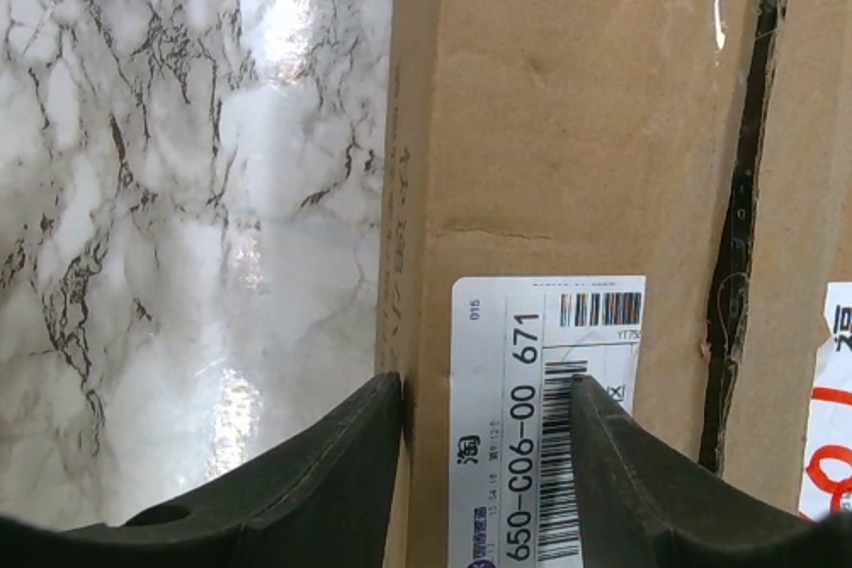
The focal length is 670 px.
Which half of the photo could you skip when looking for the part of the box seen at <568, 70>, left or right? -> left
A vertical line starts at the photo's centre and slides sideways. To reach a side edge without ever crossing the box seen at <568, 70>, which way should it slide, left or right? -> left
